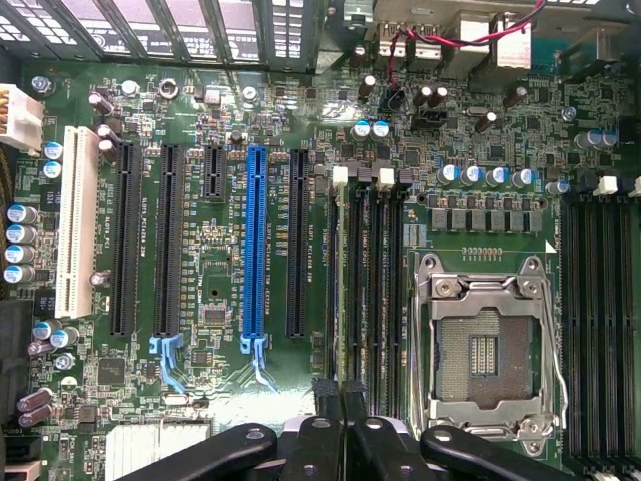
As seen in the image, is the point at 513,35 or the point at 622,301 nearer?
the point at 513,35

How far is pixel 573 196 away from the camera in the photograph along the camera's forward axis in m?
0.206

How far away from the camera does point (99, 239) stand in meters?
0.188

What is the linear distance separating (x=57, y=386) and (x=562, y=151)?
28.3cm

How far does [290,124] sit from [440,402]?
0.158 m

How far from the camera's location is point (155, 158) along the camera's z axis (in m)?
0.194

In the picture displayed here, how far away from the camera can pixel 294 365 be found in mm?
194

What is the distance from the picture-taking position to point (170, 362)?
0.179 m

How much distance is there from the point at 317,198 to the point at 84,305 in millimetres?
120

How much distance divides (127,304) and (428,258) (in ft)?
0.487

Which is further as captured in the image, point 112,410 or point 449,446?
point 112,410

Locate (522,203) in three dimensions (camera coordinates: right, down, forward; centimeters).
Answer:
(10.8, -2.2, 20.8)

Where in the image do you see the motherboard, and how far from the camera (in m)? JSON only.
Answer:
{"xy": [299, 110], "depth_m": 0.201}

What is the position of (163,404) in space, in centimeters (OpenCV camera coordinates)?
(-7.5, 7.6, 18.8)

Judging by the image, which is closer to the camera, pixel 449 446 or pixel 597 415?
pixel 449 446

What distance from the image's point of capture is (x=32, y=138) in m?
0.181

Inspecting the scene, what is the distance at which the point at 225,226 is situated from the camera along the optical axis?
195mm

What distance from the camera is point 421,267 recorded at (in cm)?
20.1
